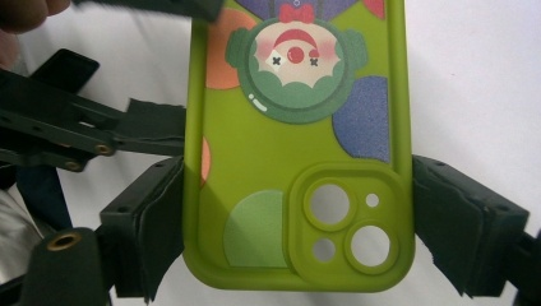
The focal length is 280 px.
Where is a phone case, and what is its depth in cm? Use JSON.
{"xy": [297, 218], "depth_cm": 8.2}
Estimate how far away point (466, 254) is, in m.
0.064
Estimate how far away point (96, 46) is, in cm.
22.9
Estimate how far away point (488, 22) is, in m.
0.195
